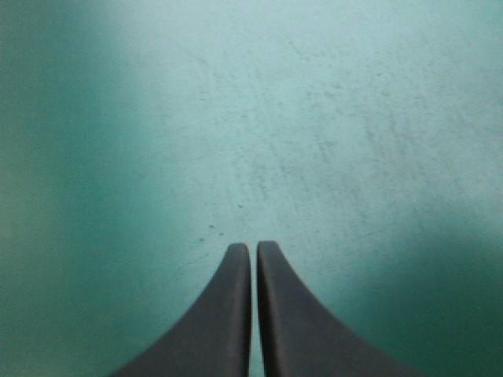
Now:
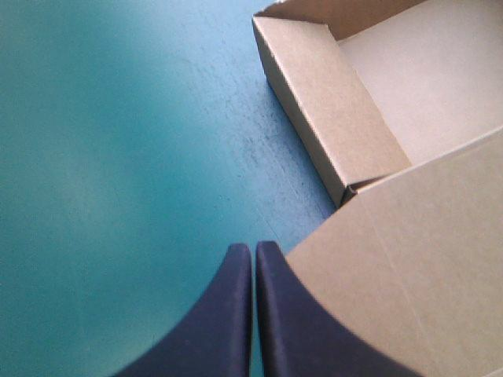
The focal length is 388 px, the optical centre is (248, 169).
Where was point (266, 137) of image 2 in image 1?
[281, 167]
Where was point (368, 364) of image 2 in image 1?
on the gripper
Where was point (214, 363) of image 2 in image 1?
on the gripper
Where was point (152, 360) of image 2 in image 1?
on the gripper
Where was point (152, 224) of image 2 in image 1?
[113, 241]
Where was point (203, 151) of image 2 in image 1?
[202, 165]
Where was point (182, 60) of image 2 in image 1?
[198, 59]
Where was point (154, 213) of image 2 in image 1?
[120, 228]
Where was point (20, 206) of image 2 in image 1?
out of view
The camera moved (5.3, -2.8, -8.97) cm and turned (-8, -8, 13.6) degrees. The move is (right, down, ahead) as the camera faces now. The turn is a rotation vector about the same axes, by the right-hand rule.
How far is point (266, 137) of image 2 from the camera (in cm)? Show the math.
Match in image 1: (281, 167)
Lens distortion: small
Without the rotation = (281, 167) rotated by (8, 8, -13.6) degrees = (329, 98)
Shift in x = 329 − 266 = 63 px
Pixels from centre = 329 − 248 = 81 px
Depth = (focal length × move right − pixels from centre × move ahead) ÷ shift = (388 × 5.3 − 81 × (-8.97)) ÷ 63 = (2056.4 − (-726.57)) ÷ 63 = 2782.97 ÷ 63 = 44.2 cm
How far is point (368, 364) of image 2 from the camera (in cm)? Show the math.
Match in image 1: it moves with the camera, so can't triangulate
Depth by eye ≈ 6.0 cm
